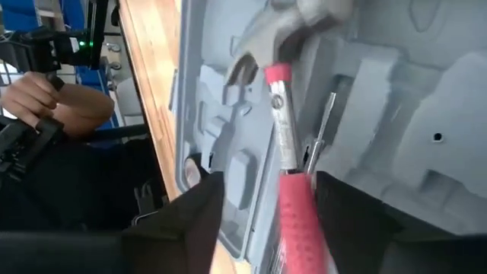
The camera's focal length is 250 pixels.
Sideways distance, fingertips to the pink handle at pixel (293, 213)? Report lengths in millimetres.
Answer: Right 9 mm
How much up or down, in end-effector terms, separates the jaws' aim from the pink handle at pixel (293, 213)? Report lengths in millimetres.
Answer: Down 9 mm
